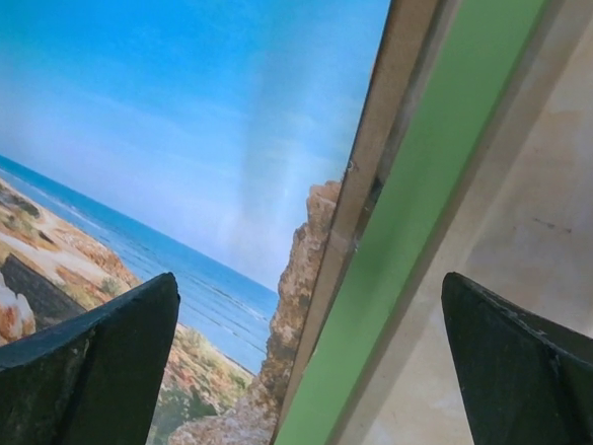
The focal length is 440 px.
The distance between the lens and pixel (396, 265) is 17 cm.
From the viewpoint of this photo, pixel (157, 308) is 13 cm away.
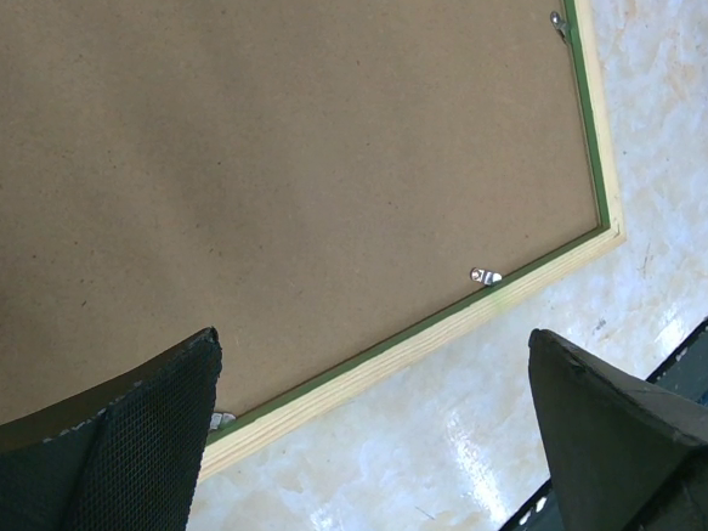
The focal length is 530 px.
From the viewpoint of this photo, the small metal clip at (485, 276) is 32 cm away.
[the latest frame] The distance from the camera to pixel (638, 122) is 38 cm.
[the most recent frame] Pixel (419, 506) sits 33 cm from the camera.
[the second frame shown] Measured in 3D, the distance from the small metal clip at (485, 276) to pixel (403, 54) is 14 cm.
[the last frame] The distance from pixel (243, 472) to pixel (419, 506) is 12 cm.
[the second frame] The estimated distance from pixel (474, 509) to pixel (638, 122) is 31 cm.
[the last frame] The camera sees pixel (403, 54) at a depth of 28 cm.
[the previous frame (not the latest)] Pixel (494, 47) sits 13 cm from the camera.
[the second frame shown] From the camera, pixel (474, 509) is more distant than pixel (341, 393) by 8 cm.
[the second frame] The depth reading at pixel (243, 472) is 27 cm.
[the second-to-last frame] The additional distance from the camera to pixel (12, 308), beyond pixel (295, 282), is 12 cm.
